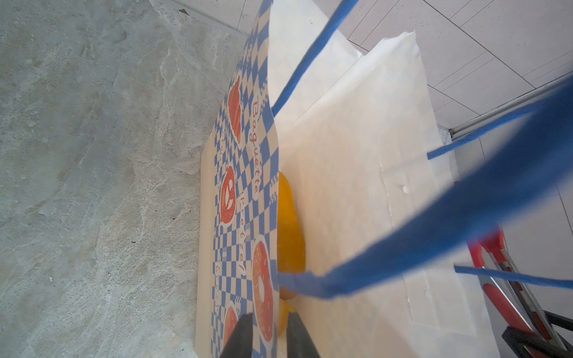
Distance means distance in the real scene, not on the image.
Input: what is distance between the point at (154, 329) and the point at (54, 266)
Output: It's about 5.4 inches.
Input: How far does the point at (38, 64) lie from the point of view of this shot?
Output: I'd estimate 11.4 inches.
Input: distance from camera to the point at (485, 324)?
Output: About 6.1 inches from the camera.
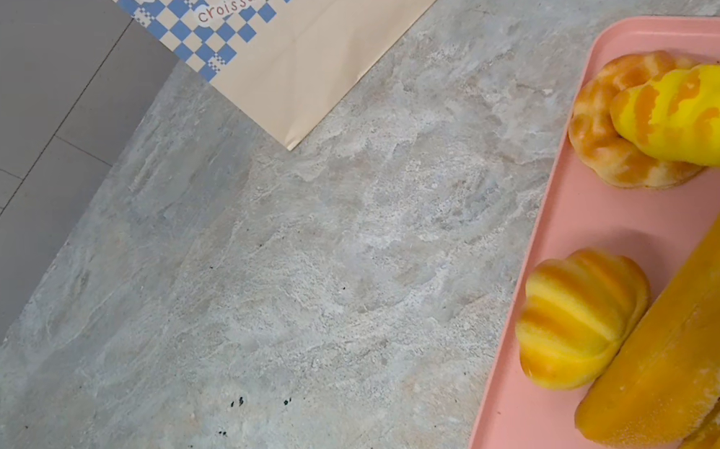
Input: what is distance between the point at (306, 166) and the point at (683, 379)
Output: It's about 14.8 inches.
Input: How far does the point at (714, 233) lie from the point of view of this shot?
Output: I'd estimate 7.9 inches.
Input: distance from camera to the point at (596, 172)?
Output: About 13.1 inches from the camera.
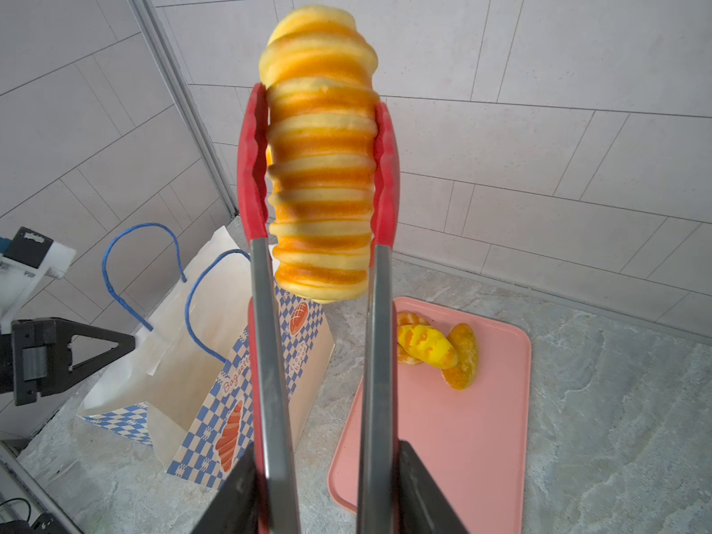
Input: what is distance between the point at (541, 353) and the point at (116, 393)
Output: It's about 26.1 inches.
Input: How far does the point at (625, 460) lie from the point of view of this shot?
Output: I'd estimate 18.3 inches.
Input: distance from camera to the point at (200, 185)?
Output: About 32.5 inches from the camera.
